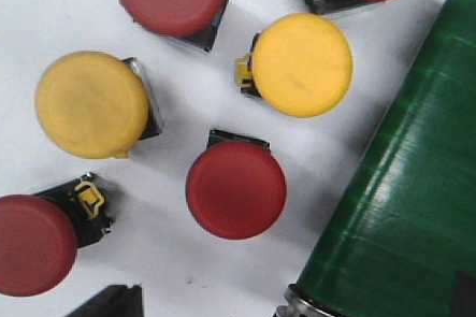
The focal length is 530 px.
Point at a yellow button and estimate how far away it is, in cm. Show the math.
Position in the image: (92, 101)
Endpoints: (92, 52), (92, 158)
Size in the image = 158 − 52 = 106 px
True size ≈ 3.7 cm
Depth = focal length × true size ÷ size in the image = 530 × 3.7 ÷ 106 = 18.5 cm
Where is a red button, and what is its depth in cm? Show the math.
Position in the image: (20, 240)
Endpoints: (20, 195), (20, 296)
Size in the image = 296 − 195 = 101 px
True size ≈ 3.8 cm
Depth = focal length × true size ÷ size in the image = 530 × 3.8 ÷ 101 = 19.9 cm
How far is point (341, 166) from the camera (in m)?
0.28
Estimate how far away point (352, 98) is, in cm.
27.8
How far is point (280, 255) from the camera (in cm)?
28.8
